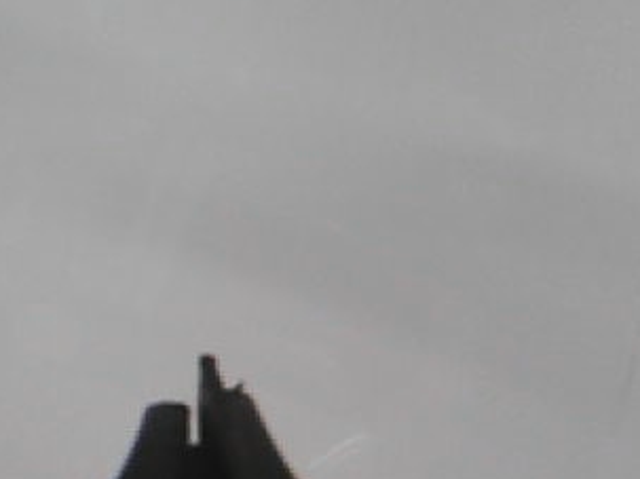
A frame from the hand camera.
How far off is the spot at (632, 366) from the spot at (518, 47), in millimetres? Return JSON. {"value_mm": 102}
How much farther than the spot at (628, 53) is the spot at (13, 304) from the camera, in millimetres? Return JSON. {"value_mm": 71}
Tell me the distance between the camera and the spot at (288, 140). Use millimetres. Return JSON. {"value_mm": 336}
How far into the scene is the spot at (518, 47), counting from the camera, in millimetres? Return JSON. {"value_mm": 312}
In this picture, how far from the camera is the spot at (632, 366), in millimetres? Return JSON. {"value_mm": 330}
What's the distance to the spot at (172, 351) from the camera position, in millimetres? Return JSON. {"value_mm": 367}
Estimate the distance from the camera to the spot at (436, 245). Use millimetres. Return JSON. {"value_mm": 334}
